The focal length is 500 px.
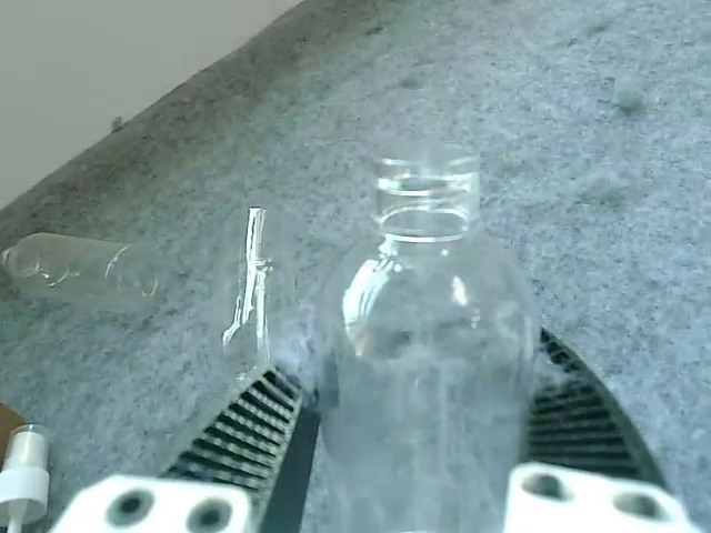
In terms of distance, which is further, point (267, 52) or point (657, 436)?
point (267, 52)

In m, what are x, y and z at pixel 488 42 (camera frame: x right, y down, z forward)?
(0.110, -0.182, 0.412)

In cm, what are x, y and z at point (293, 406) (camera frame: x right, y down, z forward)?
(-1.3, 3.0, 10.5)

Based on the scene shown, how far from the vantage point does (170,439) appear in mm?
238

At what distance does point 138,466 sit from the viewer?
23.2 centimetres

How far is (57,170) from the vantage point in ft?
1.40

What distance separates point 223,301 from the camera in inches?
11.36

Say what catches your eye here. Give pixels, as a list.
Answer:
- clear plastic bottle (422, 334)

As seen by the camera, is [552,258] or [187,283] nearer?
[552,258]

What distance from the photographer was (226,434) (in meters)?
0.10

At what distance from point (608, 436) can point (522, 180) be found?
0.23m

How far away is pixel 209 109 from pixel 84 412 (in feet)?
0.91

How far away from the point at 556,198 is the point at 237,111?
0.895 ft

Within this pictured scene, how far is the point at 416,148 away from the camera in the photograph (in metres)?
0.34

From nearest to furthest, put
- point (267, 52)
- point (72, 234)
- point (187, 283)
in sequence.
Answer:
point (187, 283)
point (72, 234)
point (267, 52)

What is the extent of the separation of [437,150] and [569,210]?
97mm

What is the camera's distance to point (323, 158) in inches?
14.07

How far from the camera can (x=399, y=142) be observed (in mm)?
349
